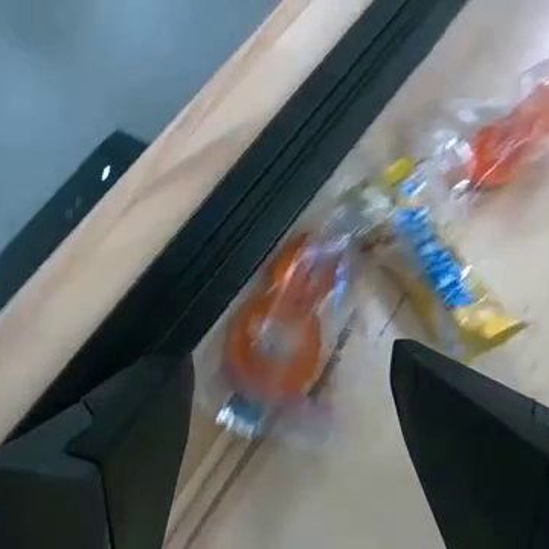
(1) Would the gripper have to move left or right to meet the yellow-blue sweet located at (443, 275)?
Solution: Right
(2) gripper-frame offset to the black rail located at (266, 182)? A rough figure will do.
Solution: 1 centimeter to the left, then 4 centimeters up, then 3 centimeters forward
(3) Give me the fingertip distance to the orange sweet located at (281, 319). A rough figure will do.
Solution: 2 centimeters
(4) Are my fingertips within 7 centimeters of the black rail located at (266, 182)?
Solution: Yep
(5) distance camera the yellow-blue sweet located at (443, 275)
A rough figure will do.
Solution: 12 centimeters
